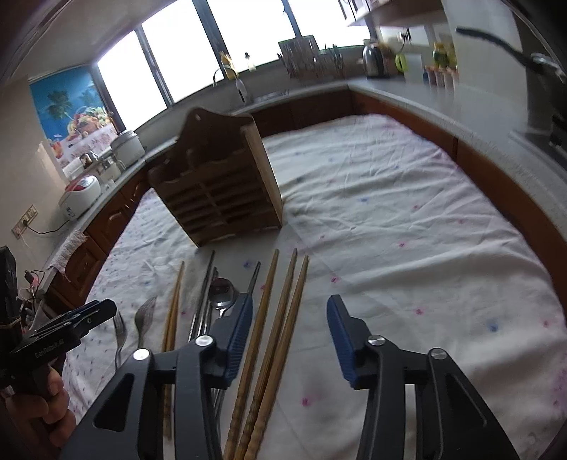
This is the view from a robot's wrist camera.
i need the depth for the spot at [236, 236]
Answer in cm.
Roughly 29 centimeters from the viewpoint.
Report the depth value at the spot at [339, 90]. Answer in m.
Approximately 1.06 meters.
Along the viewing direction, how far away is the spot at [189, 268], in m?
Roughly 0.29 meters.
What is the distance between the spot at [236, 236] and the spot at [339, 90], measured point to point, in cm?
Estimated: 120 centimeters.
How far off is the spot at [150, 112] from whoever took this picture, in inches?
Roughly 66 inches from the viewpoint.
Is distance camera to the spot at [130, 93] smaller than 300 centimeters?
yes
